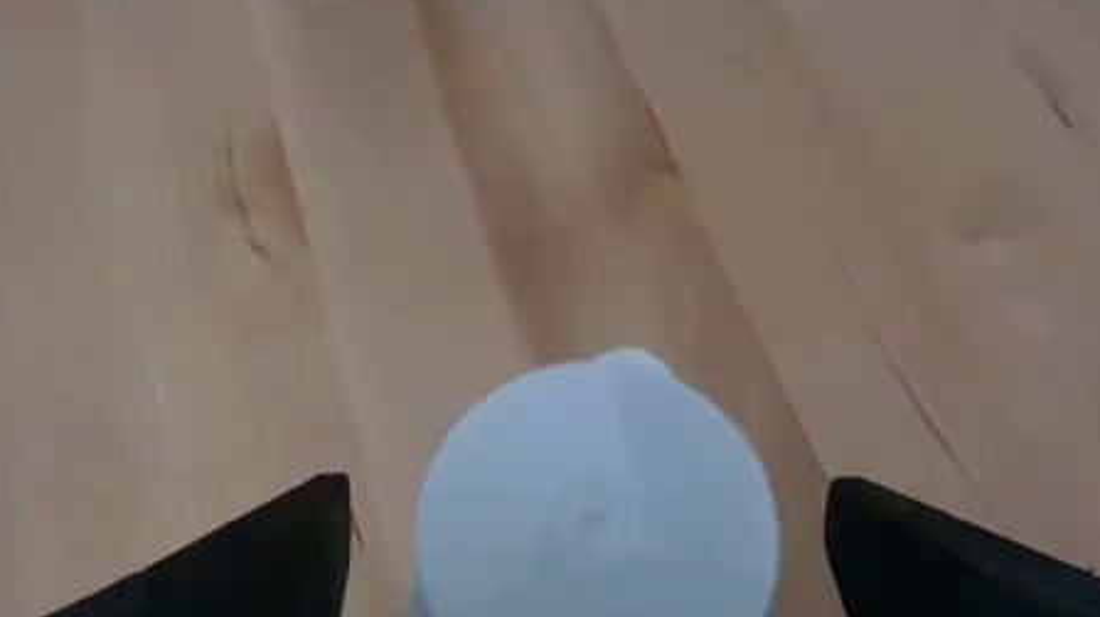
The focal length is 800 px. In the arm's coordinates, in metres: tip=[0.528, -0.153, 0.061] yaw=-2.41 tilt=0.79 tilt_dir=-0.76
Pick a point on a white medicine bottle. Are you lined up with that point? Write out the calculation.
White medicine bottle: at (599, 556)
Where the gripper would land, going straight down: (605, 519)
Error right in the picture ≈ 0.000 m
Error up in the picture ≈ -0.011 m
Picture right, in the arm's axes = (cos(yaw), sin(yaw)) = (cos(-2.41), sin(-2.41)) = (-0.744, -0.668)
Picture up, in the arm's axes = (-sin(yaw), cos(yaw)) = (0.668, -0.744)
Move = error right · picture right + error up · picture up = 0.000 · (-0.744, -0.668) + (-0.011) · (0.668, -0.744) = (-0.007, 0.008) m
New position = tip + move = (0.528, -0.153) + (-0.007, 0.008) = (0.521, -0.145) m
Distance to move = √((-0.007)² + 0.008²) = 0.011 m
Lined up (within 0.02 m)? 0.011 < 0.02, so yes
